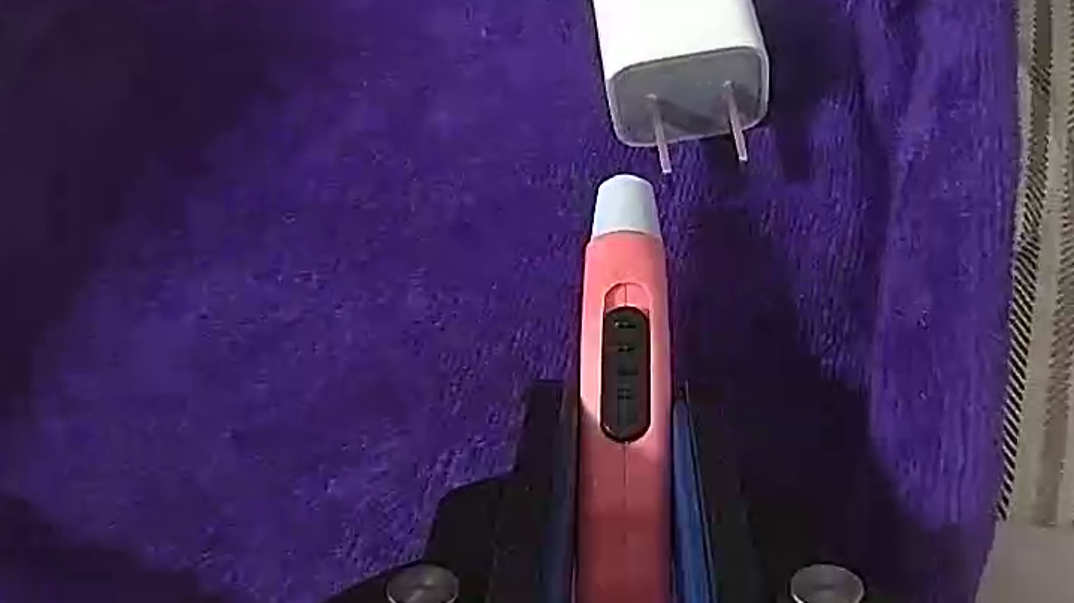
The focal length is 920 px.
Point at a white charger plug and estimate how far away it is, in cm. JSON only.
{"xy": [684, 59], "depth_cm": 14.7}
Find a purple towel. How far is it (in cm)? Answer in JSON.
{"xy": [153, 316], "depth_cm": 16.1}
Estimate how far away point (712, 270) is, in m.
0.15
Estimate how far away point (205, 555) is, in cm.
13.7
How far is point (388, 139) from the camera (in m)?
0.17
